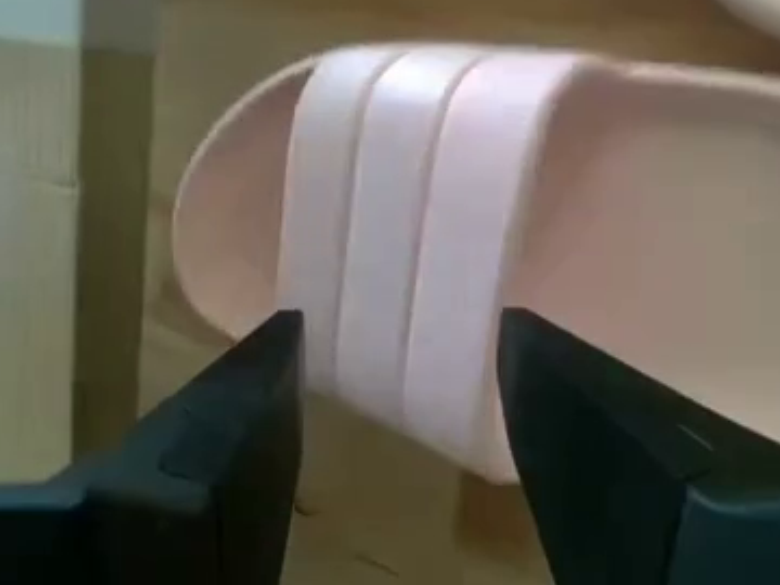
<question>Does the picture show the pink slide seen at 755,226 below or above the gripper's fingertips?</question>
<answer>The pink slide seen at 755,226 appears above the gripper's fingertips in the picture.</answer>
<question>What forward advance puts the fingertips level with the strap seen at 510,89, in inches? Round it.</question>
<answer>2 in or so.</answer>
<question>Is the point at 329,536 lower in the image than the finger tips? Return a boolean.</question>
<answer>True.</answer>
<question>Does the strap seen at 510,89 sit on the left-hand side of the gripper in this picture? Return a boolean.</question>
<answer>false</answer>
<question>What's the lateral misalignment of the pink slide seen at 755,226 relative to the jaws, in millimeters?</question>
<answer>About 92 mm to the right, I think.</answer>
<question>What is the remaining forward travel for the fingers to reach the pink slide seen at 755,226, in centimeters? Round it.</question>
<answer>7 cm ahead.</answer>
